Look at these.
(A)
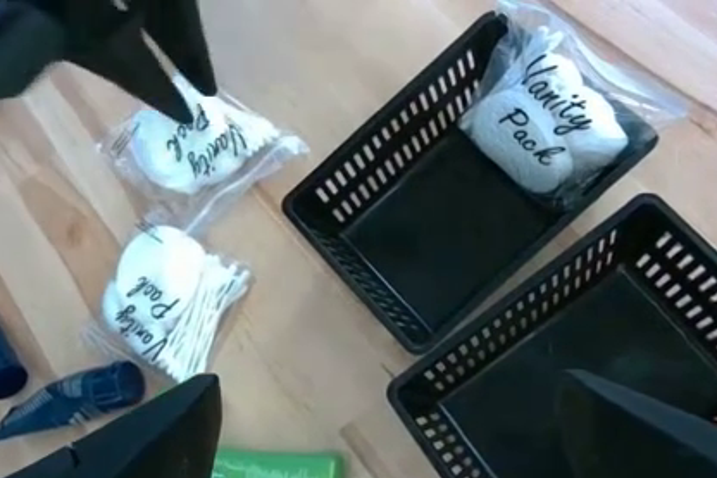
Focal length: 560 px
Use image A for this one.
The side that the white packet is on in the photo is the left.
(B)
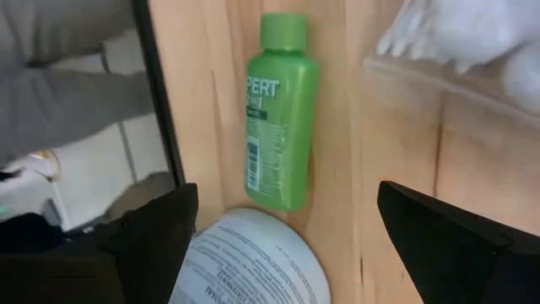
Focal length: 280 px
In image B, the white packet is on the right.
